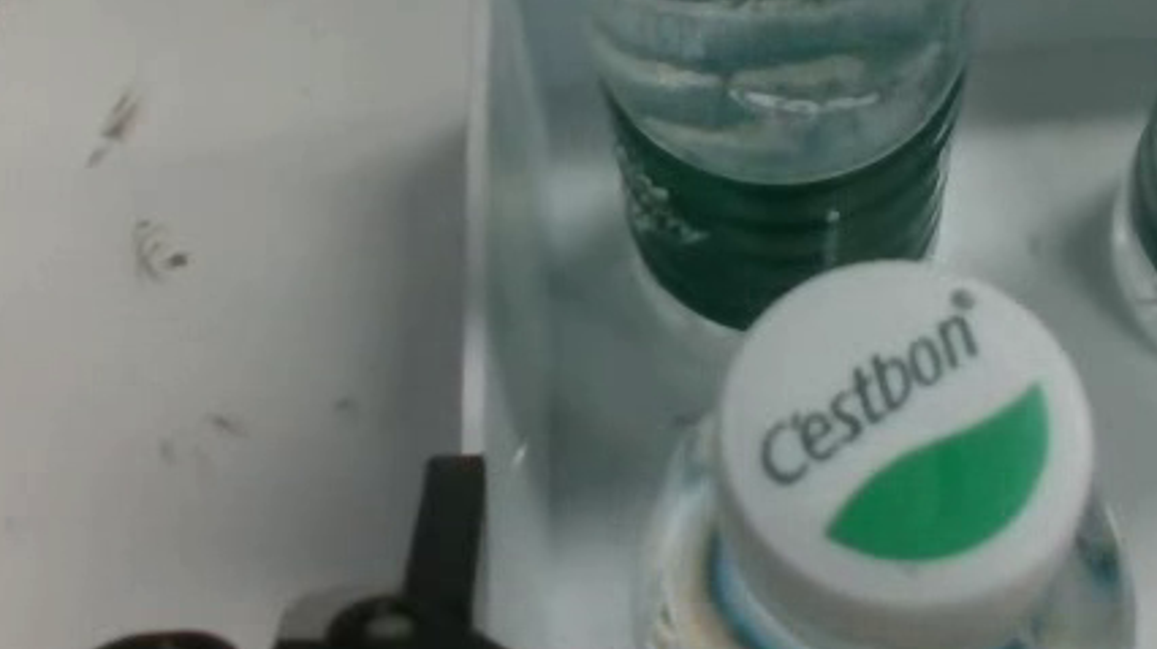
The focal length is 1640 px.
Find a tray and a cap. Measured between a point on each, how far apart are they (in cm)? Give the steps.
Tray: pixel (585, 386), depth: about 33.0 cm
Cap: pixel (905, 435), depth: about 13.9 cm
Gap across the image: about 3.0 cm
Depth gap = 33.0 - 13.9 = 19.1 cm
Total distance = sqrt(gap across the image^2 + depth gap^2) = sqrt(3.0^2 + 19.1^2) = 19.3 cm
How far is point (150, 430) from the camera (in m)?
0.343
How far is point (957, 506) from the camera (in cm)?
13.6
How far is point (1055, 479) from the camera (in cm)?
13.7
